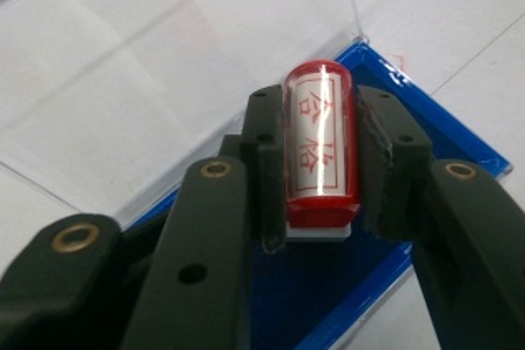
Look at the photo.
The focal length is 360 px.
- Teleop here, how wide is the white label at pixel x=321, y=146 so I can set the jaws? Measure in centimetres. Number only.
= 1.5
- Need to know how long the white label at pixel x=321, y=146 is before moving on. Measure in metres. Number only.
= 0.036
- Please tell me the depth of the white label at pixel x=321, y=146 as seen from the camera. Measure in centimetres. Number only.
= 10.2
